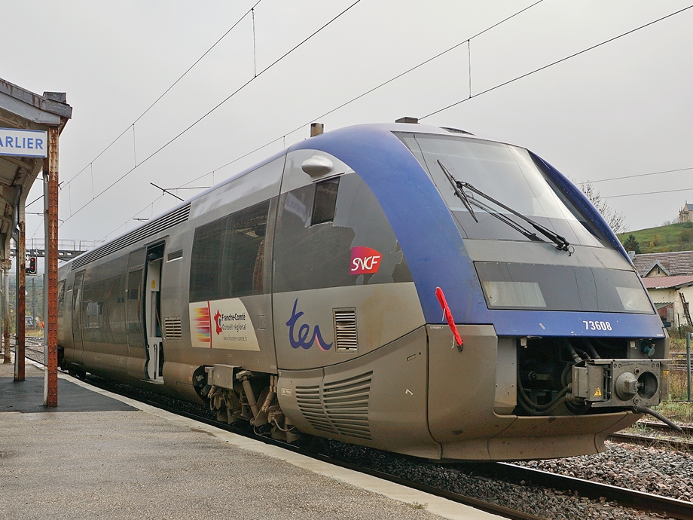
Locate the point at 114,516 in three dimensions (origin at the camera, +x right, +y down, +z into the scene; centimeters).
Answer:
(-158, 175, 504)

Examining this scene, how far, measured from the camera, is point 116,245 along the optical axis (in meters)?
15.5

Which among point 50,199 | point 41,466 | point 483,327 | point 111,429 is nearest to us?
point 483,327

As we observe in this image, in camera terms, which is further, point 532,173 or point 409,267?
point 532,173

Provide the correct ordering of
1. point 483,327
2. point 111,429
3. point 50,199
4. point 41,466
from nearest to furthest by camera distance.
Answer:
point 483,327
point 41,466
point 111,429
point 50,199

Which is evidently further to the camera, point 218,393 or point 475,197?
point 218,393

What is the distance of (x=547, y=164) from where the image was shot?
7.56 m

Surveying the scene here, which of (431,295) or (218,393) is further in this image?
(218,393)

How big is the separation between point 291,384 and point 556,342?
2.67 metres

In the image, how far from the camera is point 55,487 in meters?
5.91

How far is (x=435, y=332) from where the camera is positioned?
5.75 m

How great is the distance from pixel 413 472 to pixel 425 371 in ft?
7.27

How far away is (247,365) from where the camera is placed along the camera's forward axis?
8.45 metres

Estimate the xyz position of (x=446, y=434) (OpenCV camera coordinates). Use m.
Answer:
(0.80, 1.39, 5.91)

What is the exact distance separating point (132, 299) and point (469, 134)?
7935 mm

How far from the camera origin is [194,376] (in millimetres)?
10264

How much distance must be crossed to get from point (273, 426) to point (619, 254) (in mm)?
4266

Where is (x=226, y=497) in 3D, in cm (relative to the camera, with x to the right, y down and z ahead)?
(-91, 179, 556)

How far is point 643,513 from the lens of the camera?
6.15 metres

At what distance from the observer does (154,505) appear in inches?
211

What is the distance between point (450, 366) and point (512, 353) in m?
0.50

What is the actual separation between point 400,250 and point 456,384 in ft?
3.88

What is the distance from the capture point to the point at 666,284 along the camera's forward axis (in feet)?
155
